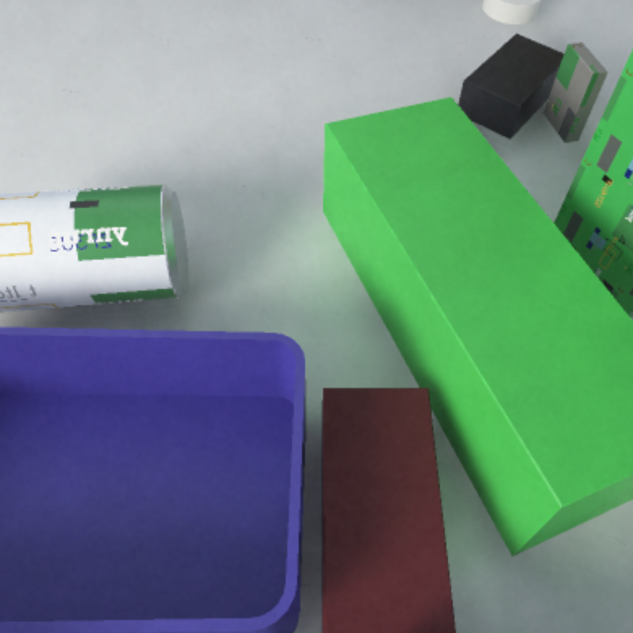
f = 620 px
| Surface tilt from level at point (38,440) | 0° |
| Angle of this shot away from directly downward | 36° |
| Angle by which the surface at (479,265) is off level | 0° |
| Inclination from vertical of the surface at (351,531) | 90° |
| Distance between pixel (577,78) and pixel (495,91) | 6 centimeters |
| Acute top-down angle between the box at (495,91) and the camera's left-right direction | 52° |
